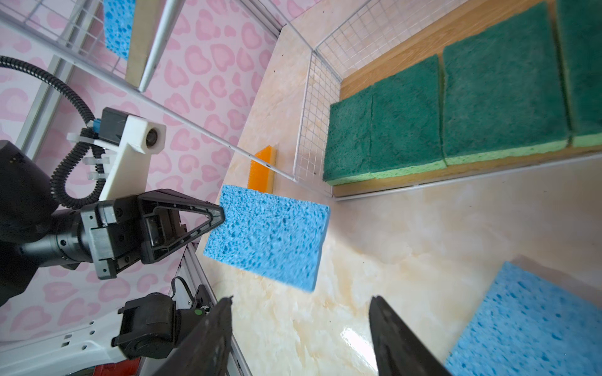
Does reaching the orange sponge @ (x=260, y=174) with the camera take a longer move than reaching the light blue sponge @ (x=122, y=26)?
yes
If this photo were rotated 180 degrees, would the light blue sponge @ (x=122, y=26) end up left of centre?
no
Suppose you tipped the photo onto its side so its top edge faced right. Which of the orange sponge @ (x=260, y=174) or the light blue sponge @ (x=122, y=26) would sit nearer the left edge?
the orange sponge
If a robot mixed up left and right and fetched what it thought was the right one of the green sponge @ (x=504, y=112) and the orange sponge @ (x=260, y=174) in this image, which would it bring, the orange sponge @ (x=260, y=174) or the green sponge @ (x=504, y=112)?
the orange sponge
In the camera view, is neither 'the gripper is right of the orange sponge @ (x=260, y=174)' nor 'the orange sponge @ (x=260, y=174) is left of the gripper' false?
yes
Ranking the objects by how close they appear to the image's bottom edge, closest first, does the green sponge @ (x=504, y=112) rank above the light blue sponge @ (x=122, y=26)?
yes
